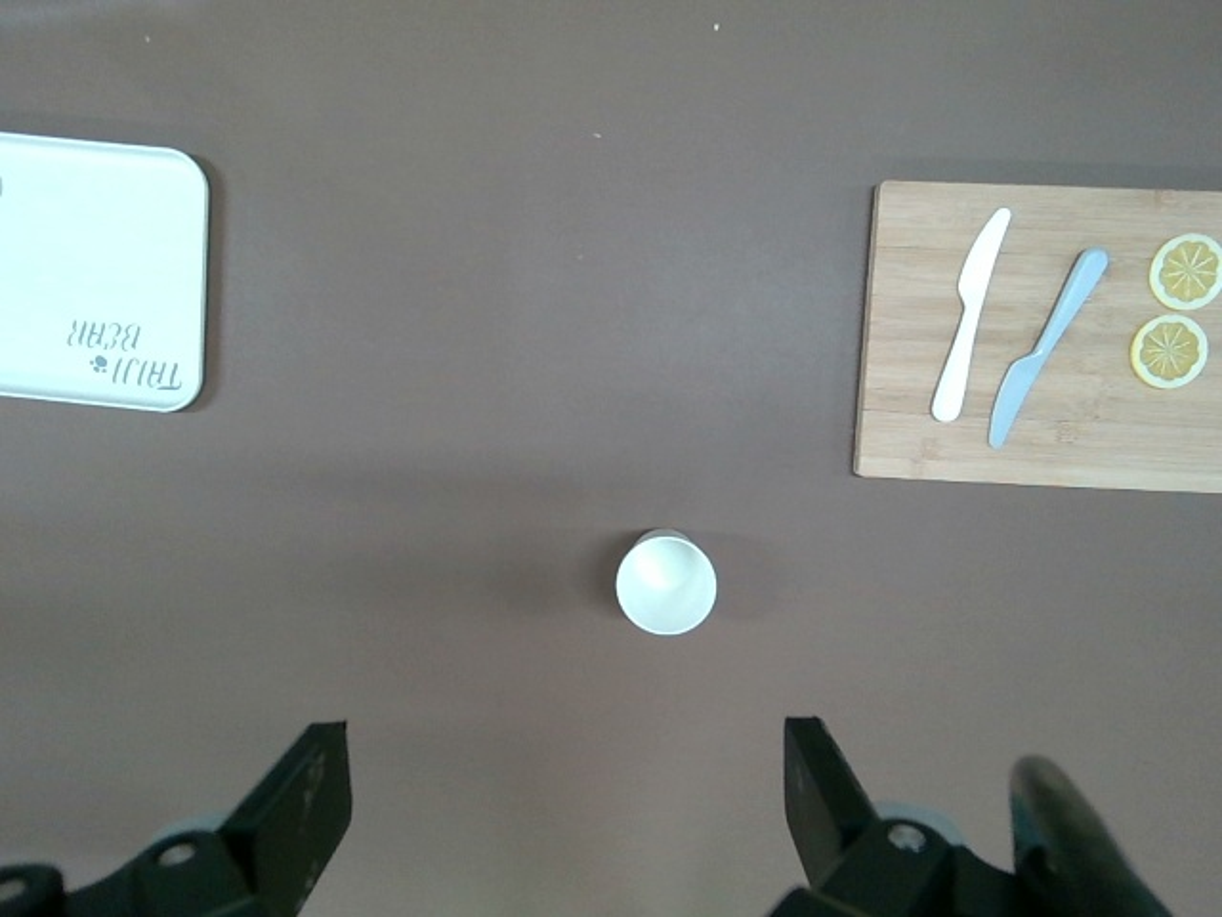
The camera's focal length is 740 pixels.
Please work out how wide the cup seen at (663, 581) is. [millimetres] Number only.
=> 77
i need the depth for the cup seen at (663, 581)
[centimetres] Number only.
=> 56.6
